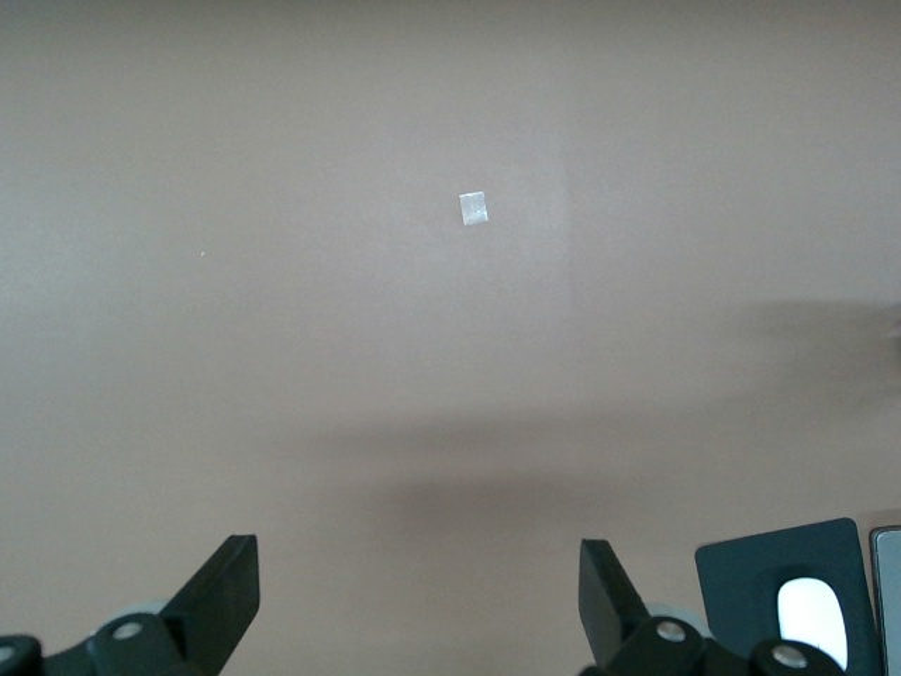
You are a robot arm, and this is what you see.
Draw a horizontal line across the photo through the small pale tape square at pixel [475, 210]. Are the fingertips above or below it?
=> The fingertips appear below the small pale tape square at pixel [475, 210] in the photo.
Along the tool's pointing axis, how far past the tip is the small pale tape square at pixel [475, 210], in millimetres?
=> Around 391 millimetres to go.
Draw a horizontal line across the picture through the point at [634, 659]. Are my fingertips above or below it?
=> The fingertips appear above the point at [634, 659] in the picture.
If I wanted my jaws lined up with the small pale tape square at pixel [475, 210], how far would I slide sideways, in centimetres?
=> It's 3.0 centimetres right.
